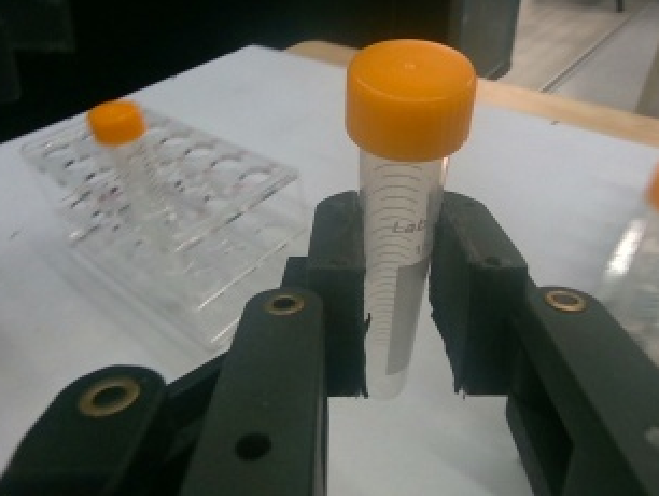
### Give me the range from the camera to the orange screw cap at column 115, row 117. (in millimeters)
191 mm.

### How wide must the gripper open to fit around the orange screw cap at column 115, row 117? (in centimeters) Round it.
That'd be about 2 cm.

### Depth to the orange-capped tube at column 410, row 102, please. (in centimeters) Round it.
6 cm or so.

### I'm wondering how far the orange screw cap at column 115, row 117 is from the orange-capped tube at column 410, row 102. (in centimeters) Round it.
About 17 cm.

